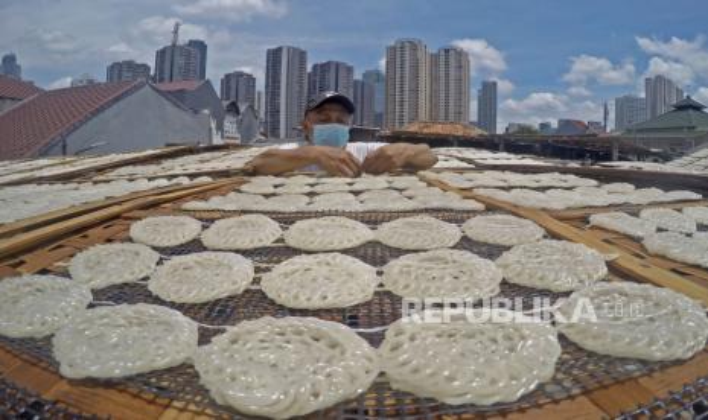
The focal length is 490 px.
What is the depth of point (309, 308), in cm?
69.0
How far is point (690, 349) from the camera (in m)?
0.599
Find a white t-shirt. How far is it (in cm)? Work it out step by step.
Pixel: (350, 148)
Endpoints: (280, 148), (387, 143)
Span in the image = √((387 - 280)² + (148 - 143)²) = 107 px
True span ≈ 44.5 cm
Depth = focal length × true span / span in the image = 490 × 44.5 / 107 = 203.8 cm
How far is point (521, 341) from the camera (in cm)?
61.0
